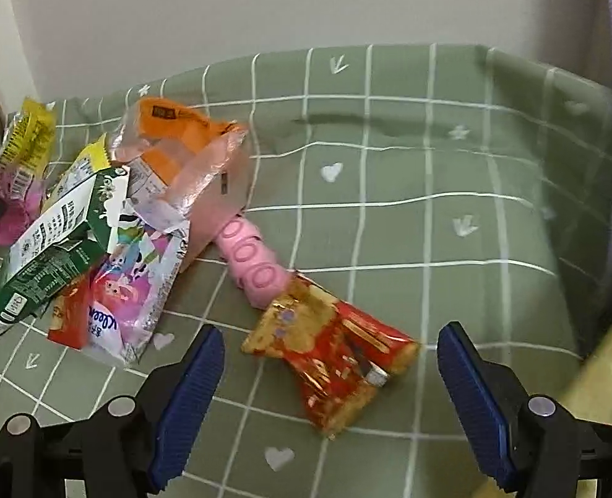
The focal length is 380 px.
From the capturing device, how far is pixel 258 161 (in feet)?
1.014

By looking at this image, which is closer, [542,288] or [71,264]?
[542,288]

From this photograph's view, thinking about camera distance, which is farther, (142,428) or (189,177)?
(189,177)

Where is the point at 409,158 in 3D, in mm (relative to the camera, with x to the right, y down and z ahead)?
(74, -65, 264)

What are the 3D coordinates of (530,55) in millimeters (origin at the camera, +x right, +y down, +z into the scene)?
(178, -154, 239)

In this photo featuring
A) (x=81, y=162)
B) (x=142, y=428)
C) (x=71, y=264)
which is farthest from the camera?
(x=81, y=162)

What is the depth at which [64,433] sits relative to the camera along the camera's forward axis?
70 millimetres

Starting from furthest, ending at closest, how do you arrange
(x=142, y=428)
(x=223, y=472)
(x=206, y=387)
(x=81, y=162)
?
(x=81, y=162) > (x=223, y=472) > (x=206, y=387) > (x=142, y=428)

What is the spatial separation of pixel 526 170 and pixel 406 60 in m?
0.121

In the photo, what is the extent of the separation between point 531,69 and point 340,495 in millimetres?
289

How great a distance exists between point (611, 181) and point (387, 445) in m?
0.224

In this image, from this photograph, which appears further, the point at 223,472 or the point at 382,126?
the point at 382,126

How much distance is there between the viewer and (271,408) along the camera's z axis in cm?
20.5

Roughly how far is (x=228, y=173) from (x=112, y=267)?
98mm

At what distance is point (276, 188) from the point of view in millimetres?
293

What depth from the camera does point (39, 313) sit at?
0.253m

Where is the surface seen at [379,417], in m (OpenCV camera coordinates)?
(0.039, 0.092, 0.193)

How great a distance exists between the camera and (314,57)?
0.270m

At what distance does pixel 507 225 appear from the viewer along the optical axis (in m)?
0.214

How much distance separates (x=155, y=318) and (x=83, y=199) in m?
0.105

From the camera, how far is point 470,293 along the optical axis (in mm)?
202

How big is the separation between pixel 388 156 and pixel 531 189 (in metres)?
0.111

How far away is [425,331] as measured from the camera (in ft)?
0.674
